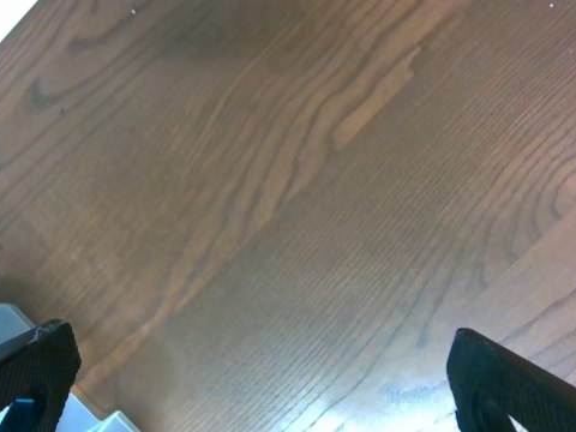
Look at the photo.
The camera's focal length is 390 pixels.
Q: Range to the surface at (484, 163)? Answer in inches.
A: 14.3
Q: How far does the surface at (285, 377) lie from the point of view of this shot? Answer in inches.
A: 14.4
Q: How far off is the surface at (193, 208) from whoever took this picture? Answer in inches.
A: 14.8
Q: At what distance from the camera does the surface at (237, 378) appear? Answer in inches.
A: 14.4
